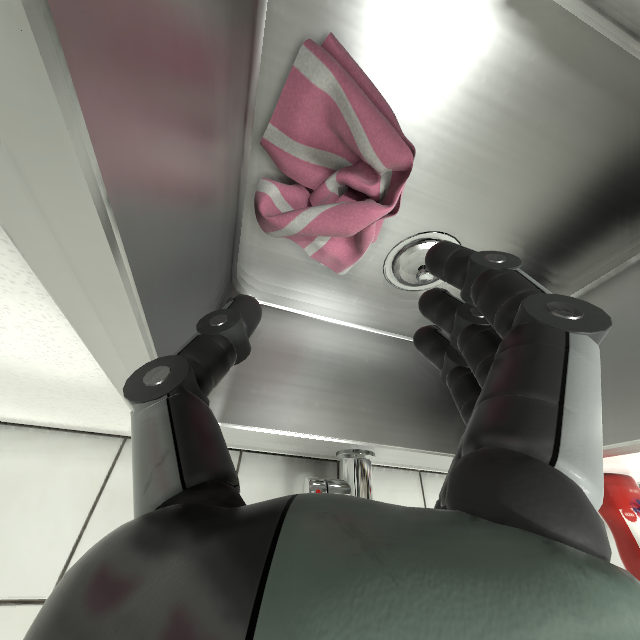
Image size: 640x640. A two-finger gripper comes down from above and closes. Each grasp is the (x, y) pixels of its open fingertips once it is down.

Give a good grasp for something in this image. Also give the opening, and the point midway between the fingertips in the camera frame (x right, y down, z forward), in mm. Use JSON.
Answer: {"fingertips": [[309, 244], [342, 166]], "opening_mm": 79, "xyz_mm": [3, -98, 234]}

